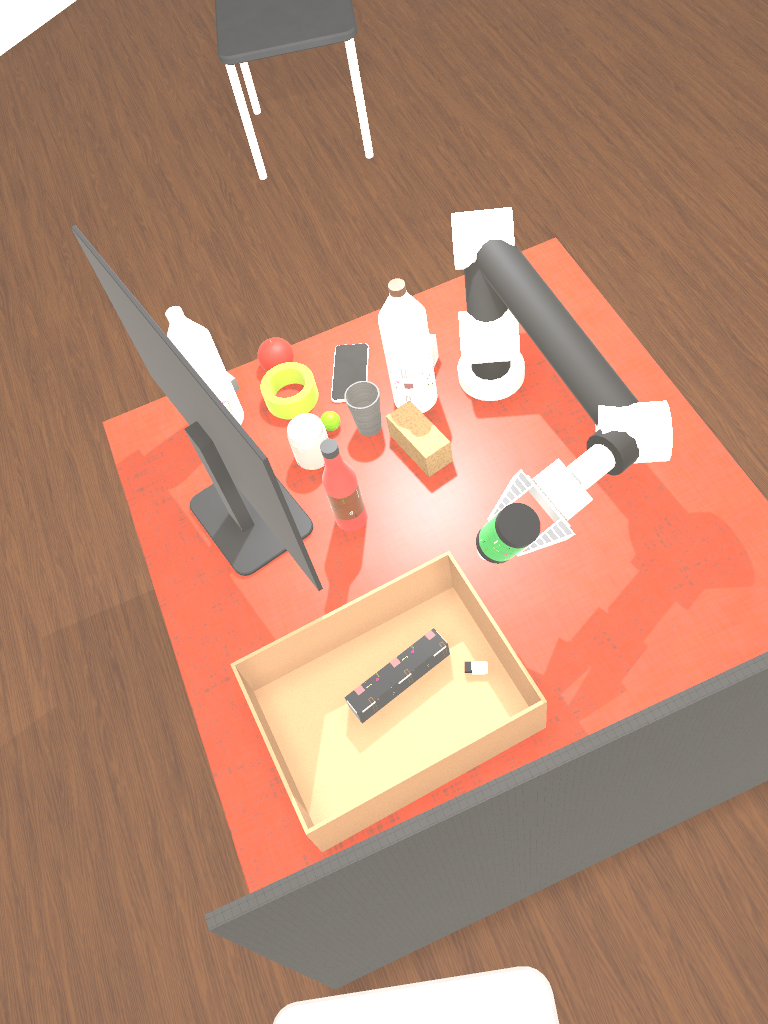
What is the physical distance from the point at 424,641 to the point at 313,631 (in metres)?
0.184

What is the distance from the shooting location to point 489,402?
1824 millimetres

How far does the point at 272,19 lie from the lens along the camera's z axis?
114.57 inches

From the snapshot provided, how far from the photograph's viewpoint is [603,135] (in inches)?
122.14

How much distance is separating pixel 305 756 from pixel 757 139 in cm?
257.2

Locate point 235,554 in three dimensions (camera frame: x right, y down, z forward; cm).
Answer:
(-27.5, 7.9, 170.7)

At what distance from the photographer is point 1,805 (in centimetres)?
215.6

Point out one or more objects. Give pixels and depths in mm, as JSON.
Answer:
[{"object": "ball", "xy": [330, 420], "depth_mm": 1809}, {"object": "bottle", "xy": [508, 533], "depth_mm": 1340}]

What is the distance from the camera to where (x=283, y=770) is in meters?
1.392

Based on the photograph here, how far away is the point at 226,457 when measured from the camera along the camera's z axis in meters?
1.493

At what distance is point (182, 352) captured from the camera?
166.9cm

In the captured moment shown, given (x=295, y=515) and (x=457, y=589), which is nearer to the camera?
(x=457, y=589)

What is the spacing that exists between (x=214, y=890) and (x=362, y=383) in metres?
1.135

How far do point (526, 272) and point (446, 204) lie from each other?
5.023 feet

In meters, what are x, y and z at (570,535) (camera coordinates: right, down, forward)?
(0.289, 0.036, 1.429)

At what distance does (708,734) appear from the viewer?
1.377 meters

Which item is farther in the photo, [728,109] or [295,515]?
[728,109]

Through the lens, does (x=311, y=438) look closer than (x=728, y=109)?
Yes
